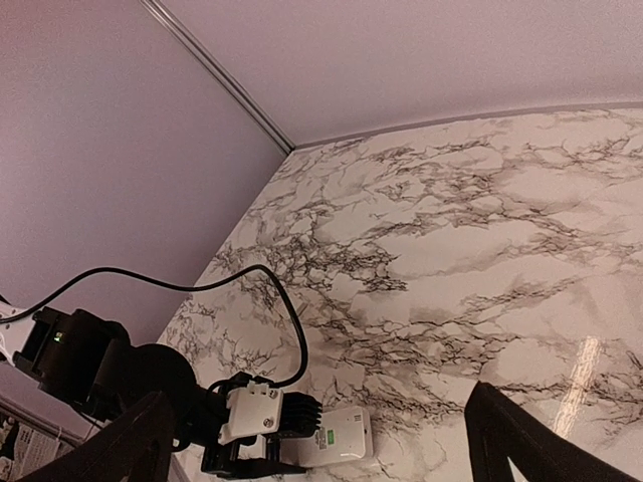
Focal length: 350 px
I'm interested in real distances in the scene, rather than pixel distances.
The spot at 568,149 and the spot at 530,136 sit about 3 inches from each other.
The spot at 596,278 and the spot at 221,412 sit about 14 inches from each other.
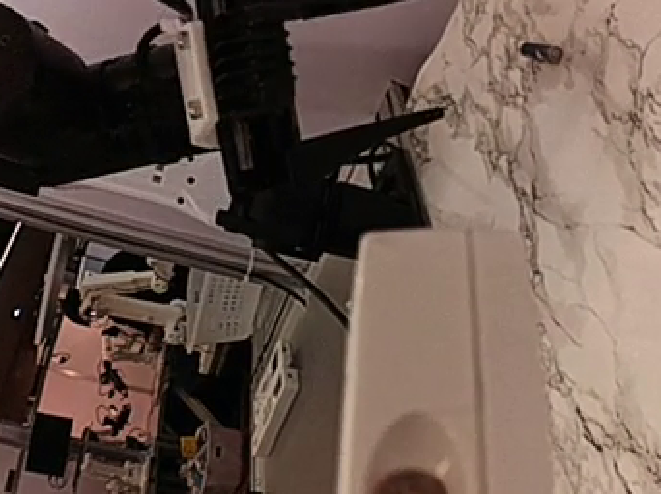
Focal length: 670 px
The spot at 120,83 and the spot at 401,51 sit about 18 inches from each other.
The spot at 80,454 and the spot at 648,72 sit about 135 inches from each other.
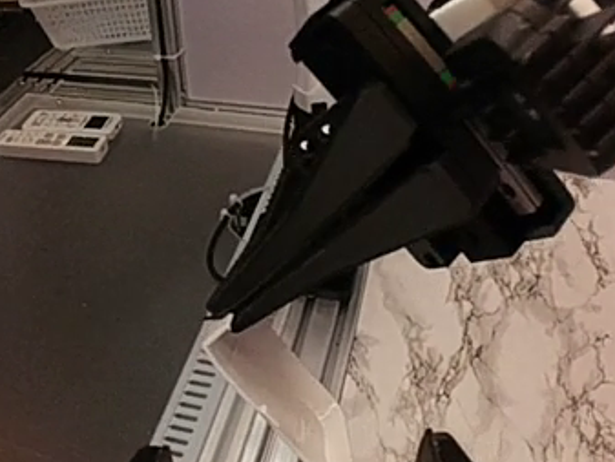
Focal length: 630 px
The spot at 594,192 and the spot at 482,154 sit about 23 inches from each other.
The spot at 39,10 and the spot at 110,46 sit about 5 inches from each other.
